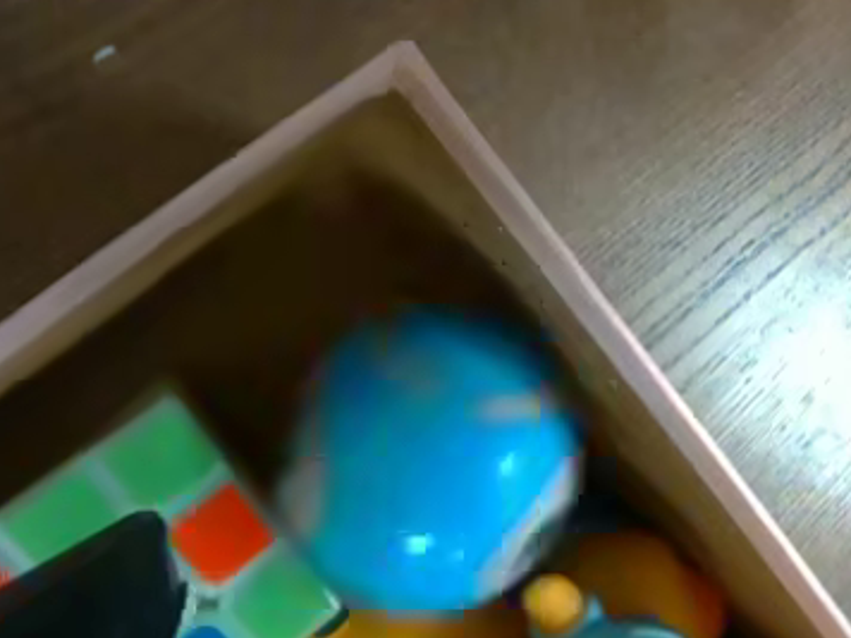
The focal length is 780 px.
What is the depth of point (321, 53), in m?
0.213
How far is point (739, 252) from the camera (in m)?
0.263
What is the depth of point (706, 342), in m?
0.258
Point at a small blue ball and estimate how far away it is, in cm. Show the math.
Location: (426, 493)
Edges: (387, 610), (482, 325)
Apparent size = sqrt((482 - 387)**2 + (610 - 325)**2) = 300 px
Actual size ~ 6.3 cm
Depth = focal length * actual size / apparent size = 780 * 6.3 / 300 = 16.4 cm
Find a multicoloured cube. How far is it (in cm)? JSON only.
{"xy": [154, 469], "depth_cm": 14.6}
